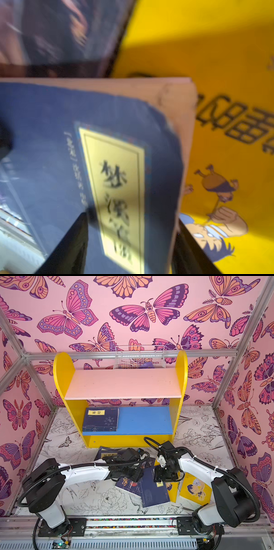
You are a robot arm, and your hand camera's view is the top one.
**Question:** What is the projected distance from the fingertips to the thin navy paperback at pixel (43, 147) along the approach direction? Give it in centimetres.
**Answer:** roughly 1.1 cm

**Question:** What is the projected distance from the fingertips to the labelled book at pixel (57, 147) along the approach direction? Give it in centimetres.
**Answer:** roughly 0.6 cm

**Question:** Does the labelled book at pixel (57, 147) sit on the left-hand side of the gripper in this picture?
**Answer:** yes

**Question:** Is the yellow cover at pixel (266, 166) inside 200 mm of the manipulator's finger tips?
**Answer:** yes

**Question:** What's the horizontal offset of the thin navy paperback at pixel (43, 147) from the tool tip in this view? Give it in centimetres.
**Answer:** left by 4.4 cm

